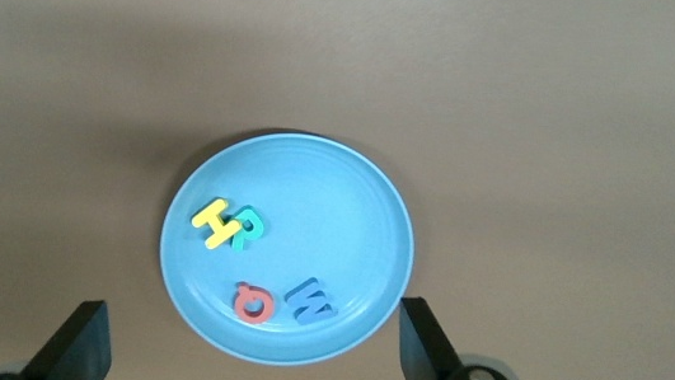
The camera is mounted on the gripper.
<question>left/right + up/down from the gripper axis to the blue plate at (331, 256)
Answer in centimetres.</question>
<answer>4.9 centimetres right; 7.6 centimetres down</answer>
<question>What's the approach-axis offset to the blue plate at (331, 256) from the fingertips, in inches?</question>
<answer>about 9.3 inches</answer>
